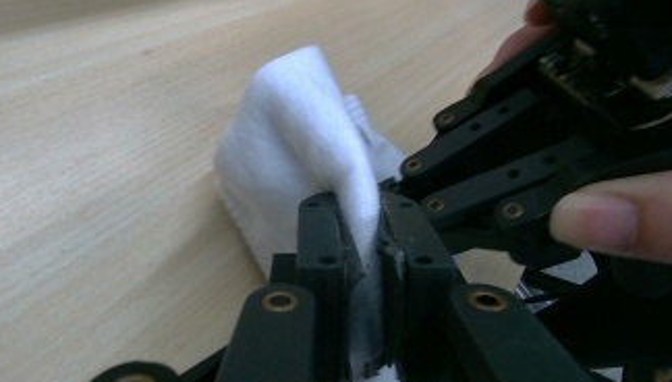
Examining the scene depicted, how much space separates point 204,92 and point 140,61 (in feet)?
0.083

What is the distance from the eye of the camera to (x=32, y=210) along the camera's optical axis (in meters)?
0.120

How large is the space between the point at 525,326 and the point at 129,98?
142 millimetres

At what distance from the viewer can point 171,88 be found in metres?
0.165

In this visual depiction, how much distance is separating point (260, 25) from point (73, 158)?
11.1 centimetres

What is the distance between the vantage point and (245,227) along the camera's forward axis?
0.492ft

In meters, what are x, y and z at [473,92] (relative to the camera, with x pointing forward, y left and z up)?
(0.152, -0.046, 0.033)

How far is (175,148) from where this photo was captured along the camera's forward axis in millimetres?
156

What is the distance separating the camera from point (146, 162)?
14.7 centimetres

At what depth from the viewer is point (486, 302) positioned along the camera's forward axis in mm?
70

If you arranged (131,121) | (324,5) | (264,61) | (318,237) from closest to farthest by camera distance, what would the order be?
(318,237)
(131,121)
(264,61)
(324,5)

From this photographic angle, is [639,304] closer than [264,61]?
No

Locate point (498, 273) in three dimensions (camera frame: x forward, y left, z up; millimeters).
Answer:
(243, -87, -44)

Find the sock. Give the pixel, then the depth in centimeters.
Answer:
(316, 144), 10.1 centimeters

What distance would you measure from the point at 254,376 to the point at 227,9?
0.184 m

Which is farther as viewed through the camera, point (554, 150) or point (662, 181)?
point (554, 150)

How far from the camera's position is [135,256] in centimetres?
13.2

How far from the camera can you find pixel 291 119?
0.103 metres
